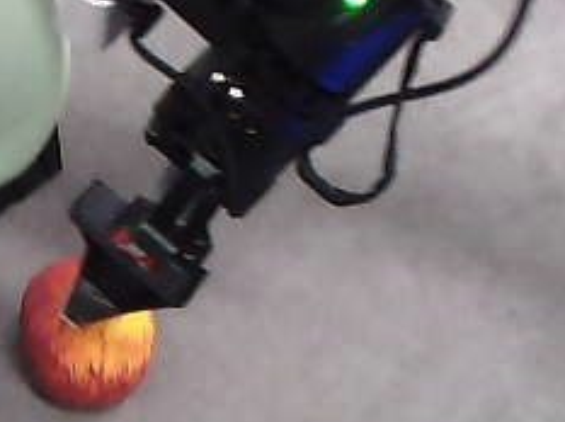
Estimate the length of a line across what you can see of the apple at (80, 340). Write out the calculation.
Real size ≈ 7.3 cm
Endpoints: (23, 299), (138, 383)
Apparent size = √((138 - 23)² + (383 - 299)²) = 142 px
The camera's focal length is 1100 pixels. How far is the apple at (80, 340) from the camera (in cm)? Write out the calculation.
Distance = focal length × real size / apparent size = 1100 × 7.3 / 142 = 56.5 cm
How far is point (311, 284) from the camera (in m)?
0.662
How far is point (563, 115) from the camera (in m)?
0.785
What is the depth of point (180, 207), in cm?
49.5
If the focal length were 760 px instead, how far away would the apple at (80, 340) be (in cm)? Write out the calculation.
Distance = focal length × real size / apparent size = 760 × 7.3 / 142 = 39.1 cm
